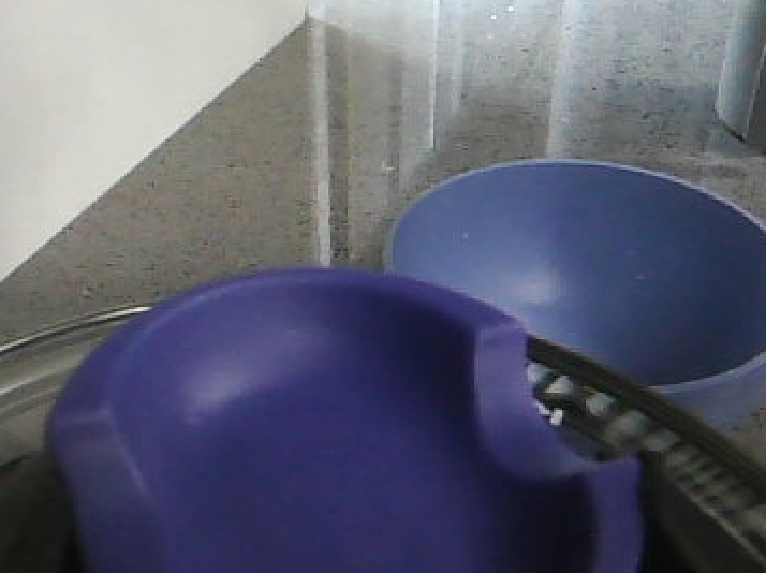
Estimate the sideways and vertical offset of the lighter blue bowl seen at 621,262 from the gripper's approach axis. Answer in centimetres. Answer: right by 11.9; down by 10.1
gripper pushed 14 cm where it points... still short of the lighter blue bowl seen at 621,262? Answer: yes
